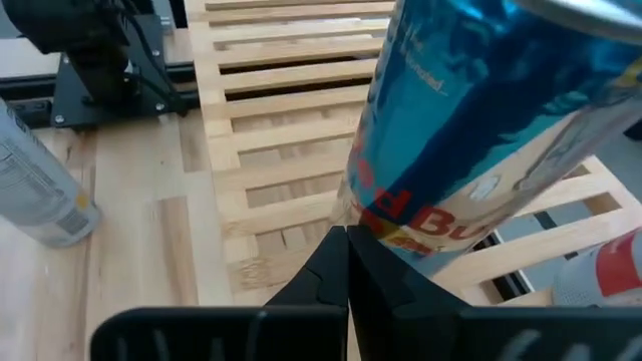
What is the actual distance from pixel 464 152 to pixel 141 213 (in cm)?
34.6

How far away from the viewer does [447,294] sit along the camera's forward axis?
62 mm

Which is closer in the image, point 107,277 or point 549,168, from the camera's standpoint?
point 549,168

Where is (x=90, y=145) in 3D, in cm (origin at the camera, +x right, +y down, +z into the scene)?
(-26.7, -4.1, 37.6)

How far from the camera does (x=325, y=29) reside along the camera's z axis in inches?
10.41

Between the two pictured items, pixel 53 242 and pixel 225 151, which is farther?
pixel 53 242

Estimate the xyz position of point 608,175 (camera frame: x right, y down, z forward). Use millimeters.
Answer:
(192, -4, 214)

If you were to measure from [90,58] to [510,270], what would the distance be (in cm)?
41.9

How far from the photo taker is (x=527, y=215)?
7.66 inches

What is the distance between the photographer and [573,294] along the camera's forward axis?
14.6 cm

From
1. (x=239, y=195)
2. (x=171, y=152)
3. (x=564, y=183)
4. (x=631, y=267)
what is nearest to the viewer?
(x=631, y=267)

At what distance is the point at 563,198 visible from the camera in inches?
7.88

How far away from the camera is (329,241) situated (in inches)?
3.60

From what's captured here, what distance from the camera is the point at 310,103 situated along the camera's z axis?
0.22 m

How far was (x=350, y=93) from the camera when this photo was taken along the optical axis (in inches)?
8.98

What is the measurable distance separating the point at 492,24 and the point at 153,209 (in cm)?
35.8

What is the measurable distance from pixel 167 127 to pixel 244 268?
1.029 ft
